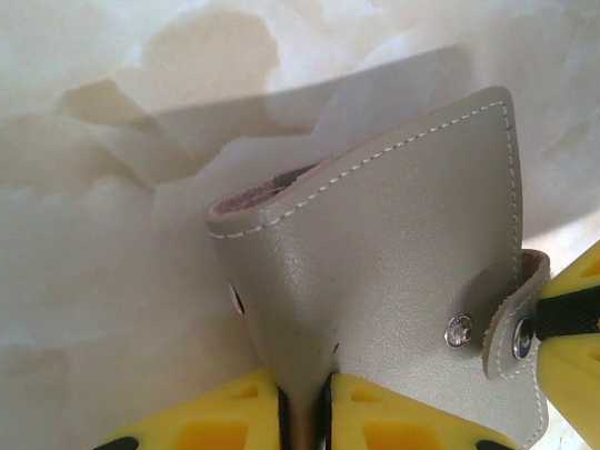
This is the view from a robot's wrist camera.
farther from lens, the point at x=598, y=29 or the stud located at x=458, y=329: point at x=598, y=29
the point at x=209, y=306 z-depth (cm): 9.0
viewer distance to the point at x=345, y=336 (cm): 8.4
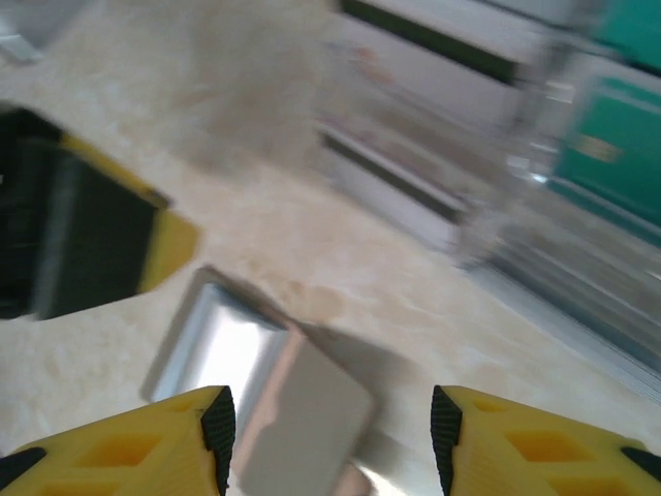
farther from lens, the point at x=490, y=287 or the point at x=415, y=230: point at x=415, y=230
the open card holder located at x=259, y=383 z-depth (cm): 26.1
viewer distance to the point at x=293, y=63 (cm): 27.8
